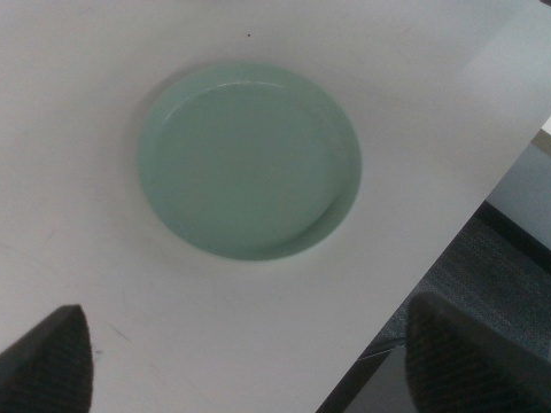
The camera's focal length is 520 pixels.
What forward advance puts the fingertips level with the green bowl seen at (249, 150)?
0.333 m
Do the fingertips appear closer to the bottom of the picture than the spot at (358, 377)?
no
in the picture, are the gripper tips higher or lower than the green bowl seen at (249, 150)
lower
